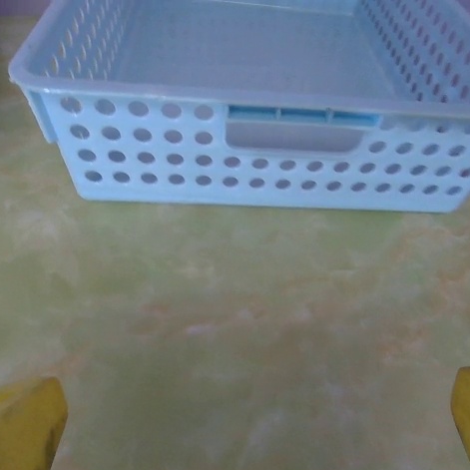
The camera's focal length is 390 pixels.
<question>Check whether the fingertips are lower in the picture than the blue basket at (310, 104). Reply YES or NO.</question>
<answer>YES</answer>
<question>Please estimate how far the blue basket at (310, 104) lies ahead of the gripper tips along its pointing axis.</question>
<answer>0.105 meters</answer>
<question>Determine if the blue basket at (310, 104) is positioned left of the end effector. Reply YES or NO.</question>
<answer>NO</answer>
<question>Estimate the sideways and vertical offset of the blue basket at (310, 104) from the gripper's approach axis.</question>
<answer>0.024 meters right, 0.055 meters up</answer>
